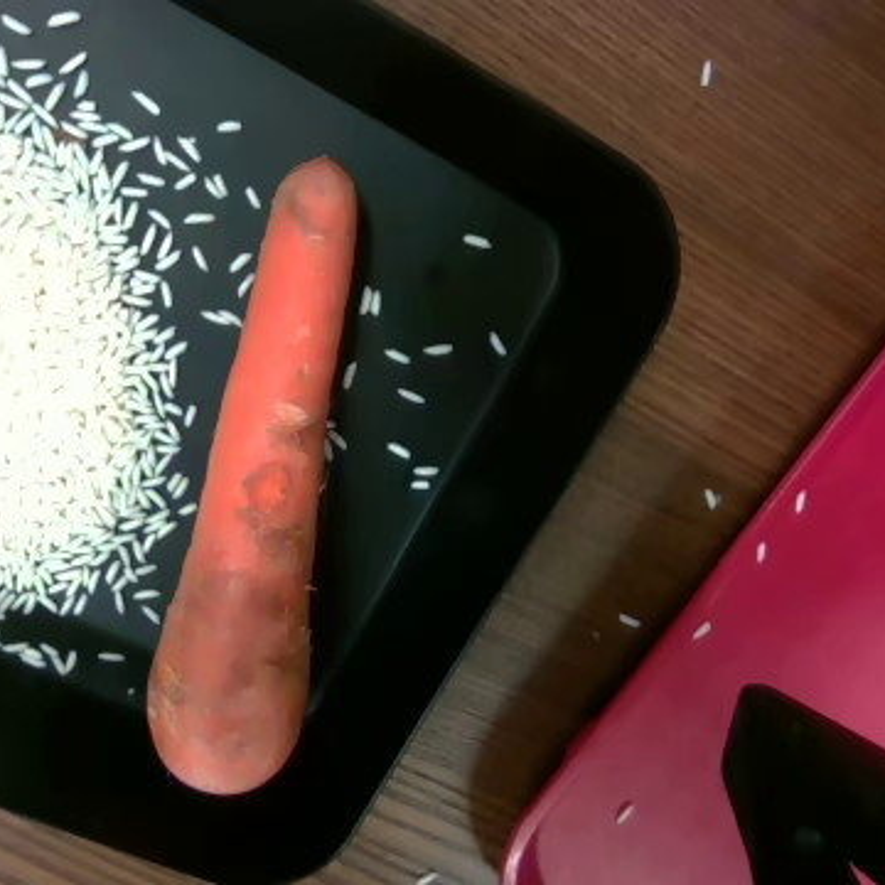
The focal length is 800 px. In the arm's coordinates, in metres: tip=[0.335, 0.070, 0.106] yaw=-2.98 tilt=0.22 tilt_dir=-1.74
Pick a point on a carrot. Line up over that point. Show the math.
Carrot: at (259, 492)
Going straight down, the gripper lands at: (312, 493)
Offset right in the picture ≈ -0.012 m
Offset up in the picture ≈ 0.001 m
Picture right, in the arm's axes = (cos(yaw), sin(yaw)) = (cos(-2.98), sin(-2.98)) = (-0.987, -0.161)
Picture up, in the arm's axes = (-sin(yaw), cos(yaw)) = (0.161, -0.987)
Move = offset right · picture right + offset up · picture up = -0.012 · (-0.987, -0.161) + 0.001 · (0.161, -0.987) = (0.012, 0.001) m
Target = tip + move = (0.335, 0.070) + (0.012, 0.001) = (0.347, 0.071) m
Distance to move = √(0.012² + 0.001²) = 0.012 m
Lined up to begin with (within 0.02 m)? 0.012 < 0.02, so yes
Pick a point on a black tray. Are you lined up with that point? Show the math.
Black tray: at (544, 271)
Going straight down, the gripper lands at: (312, 493)
Offset right in the picture ≈ 0.058 m
Offset up in the picture ≈ 0.050 m
Picture right, in the arm's axes = (cos(yaw), sin(yaw)) = (cos(-2.98), sin(-2.98)) = (-0.987, -0.161)
Picture up, in the arm's axes = (-sin(yaw), cos(yaw)) = (0.161, -0.987)
Move = offset right · picture right + offset up · picture up = 0.058 · (-0.987, -0.161) + 0.050 · (0.161, -0.987) = (-0.049, -0.059) m
Target = tip + move = (0.335, 0.070) + (-0.049, -0.059) = (0.286, 0.011) m
Distance to move = √((-0.049)² + (-0.059)²) = 0.077 m
Lined up (within 0.02 m)? 0.077 ≥ 0.02, so no
